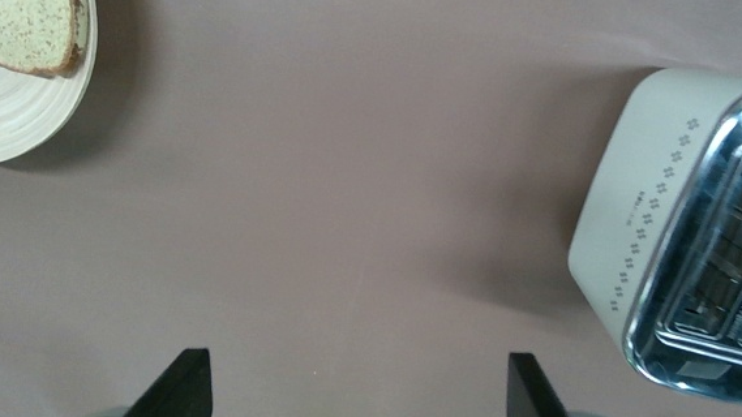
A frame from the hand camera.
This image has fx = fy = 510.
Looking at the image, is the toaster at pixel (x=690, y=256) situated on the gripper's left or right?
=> Right
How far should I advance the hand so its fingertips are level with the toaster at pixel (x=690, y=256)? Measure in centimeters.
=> 19.9cm
